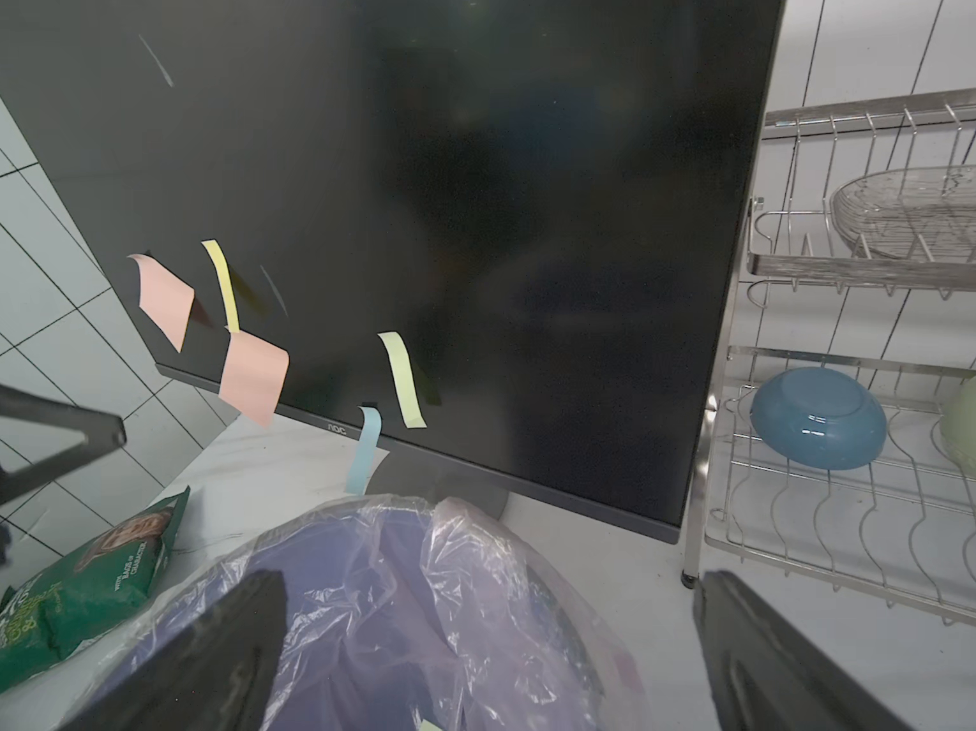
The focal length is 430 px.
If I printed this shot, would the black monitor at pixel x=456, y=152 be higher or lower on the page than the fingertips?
In the shot, the black monitor at pixel x=456, y=152 appears higher than the fingertips.
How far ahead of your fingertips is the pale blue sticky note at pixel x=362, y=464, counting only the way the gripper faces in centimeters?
Around 22.1 cm to go.
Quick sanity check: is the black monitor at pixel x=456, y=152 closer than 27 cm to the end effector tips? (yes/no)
yes
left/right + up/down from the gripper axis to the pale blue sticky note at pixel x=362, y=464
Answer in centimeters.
Shift 11.3 cm left and 15.6 cm down.
